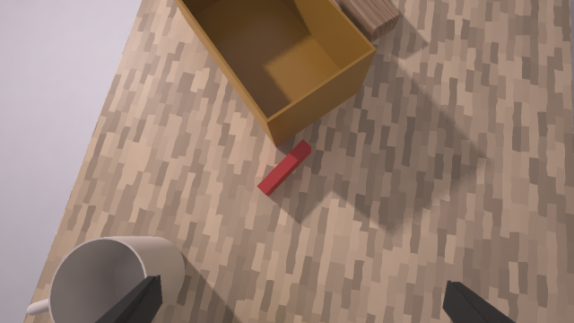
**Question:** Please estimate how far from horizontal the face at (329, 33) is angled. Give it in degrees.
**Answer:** 90

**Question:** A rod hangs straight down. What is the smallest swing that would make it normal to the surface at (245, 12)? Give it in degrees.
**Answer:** 0

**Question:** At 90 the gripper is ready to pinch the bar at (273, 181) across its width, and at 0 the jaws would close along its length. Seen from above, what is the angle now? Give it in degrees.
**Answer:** 47

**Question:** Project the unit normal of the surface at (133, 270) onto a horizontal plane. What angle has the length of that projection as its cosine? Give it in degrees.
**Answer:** 90

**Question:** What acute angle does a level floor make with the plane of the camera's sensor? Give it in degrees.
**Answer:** 14

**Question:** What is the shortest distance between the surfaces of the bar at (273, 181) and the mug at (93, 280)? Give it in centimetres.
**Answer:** 10.5

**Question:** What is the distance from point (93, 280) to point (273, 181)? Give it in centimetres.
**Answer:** 19.2

